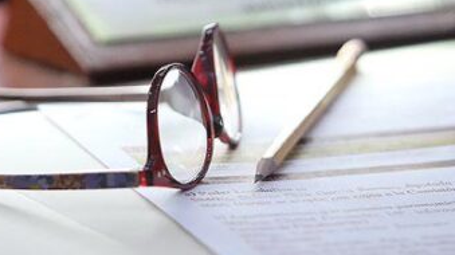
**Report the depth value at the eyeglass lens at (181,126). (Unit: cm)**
Estimated at 86.5 centimetres.

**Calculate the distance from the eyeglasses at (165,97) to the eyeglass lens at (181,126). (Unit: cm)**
Looks like 4.6 centimetres.

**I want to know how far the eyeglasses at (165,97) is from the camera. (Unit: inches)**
Looks like 35.8 inches.

